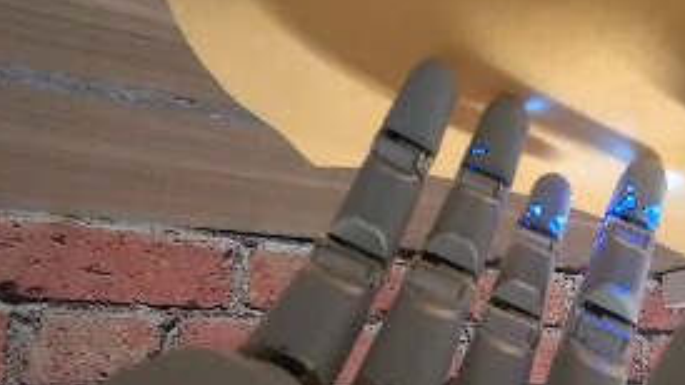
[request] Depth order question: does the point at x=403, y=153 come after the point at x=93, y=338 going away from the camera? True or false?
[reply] False
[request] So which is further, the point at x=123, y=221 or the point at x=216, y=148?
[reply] The point at x=123, y=221 is farther.
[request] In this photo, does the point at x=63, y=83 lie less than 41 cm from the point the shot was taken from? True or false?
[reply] True
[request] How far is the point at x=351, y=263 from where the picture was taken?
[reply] Close to 11.5 cm.
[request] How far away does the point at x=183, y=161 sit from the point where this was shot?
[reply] Depth: 39.3 cm.
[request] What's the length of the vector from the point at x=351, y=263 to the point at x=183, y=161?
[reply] Somewhere around 29.4 cm.
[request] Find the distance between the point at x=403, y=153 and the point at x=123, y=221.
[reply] That's roughly 45.9 cm.
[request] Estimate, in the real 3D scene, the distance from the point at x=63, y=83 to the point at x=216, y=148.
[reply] Estimated: 7.9 cm.
